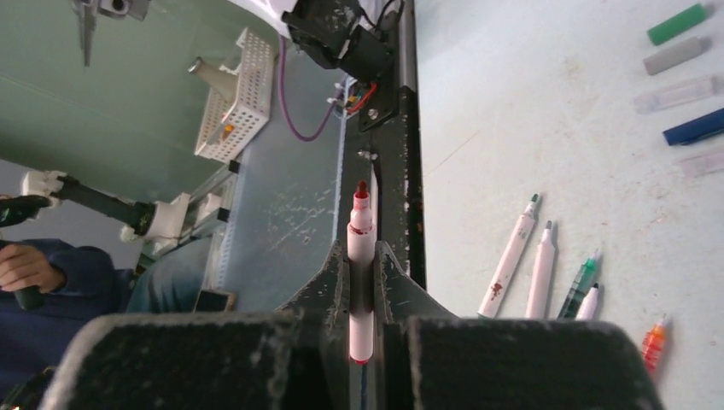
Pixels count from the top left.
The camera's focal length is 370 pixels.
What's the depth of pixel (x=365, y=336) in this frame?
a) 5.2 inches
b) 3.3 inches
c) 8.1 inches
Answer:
a)
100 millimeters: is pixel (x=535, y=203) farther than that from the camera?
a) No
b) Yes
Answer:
b)
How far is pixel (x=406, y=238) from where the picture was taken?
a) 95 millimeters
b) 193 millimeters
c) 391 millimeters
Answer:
c)
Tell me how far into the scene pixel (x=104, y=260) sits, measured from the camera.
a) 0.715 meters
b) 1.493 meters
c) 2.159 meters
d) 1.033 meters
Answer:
d)
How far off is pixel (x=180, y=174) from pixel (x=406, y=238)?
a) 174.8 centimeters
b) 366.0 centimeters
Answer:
a)
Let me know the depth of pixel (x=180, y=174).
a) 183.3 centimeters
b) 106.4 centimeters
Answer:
a)
